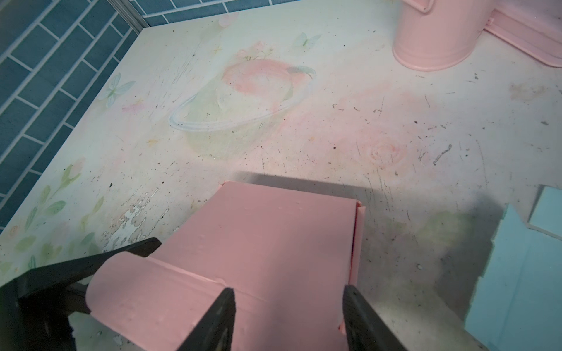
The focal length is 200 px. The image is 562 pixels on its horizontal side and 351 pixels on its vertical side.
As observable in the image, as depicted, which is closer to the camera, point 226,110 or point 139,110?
point 226,110

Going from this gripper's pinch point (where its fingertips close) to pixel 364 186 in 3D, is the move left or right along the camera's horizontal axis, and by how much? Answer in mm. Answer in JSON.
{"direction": "right", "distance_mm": 89}

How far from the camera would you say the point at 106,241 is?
1.005 feet

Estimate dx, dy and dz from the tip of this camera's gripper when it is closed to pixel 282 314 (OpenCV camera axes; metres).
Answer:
(-0.001, 0.020, 0.020)

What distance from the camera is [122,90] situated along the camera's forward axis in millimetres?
476

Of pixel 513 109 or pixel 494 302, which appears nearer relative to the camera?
pixel 494 302

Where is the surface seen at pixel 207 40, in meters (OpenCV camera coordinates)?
(-0.176, -0.300, 0.444)

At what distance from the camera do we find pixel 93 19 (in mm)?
523

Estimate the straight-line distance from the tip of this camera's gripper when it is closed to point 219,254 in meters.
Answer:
0.078

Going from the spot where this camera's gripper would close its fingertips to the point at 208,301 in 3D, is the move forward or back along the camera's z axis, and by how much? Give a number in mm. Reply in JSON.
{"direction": "forward", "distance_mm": 27}

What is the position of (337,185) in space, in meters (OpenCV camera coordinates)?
(0.060, 0.002, 0.232)

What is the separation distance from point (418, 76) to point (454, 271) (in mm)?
218

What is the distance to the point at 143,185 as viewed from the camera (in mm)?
330

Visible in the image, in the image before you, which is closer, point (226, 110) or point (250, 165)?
point (250, 165)

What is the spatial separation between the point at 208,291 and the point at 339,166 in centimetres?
18.1

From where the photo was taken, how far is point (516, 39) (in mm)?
224

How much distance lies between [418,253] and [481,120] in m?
0.154

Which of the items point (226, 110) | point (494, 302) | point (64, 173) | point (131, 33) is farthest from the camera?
point (131, 33)

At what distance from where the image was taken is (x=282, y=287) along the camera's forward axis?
0.128 meters

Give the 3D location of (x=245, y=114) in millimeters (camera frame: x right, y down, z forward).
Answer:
(-65, -104, 320)

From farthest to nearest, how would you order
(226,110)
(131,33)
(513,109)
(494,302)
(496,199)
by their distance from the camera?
(131,33) → (226,110) → (513,109) → (496,199) → (494,302)

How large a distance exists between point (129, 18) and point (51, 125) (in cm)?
35.1

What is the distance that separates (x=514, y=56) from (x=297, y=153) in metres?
0.268

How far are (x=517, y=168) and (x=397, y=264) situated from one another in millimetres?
143

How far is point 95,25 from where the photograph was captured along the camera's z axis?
0.528 m

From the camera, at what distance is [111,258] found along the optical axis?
0.151 meters

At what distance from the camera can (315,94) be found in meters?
0.294
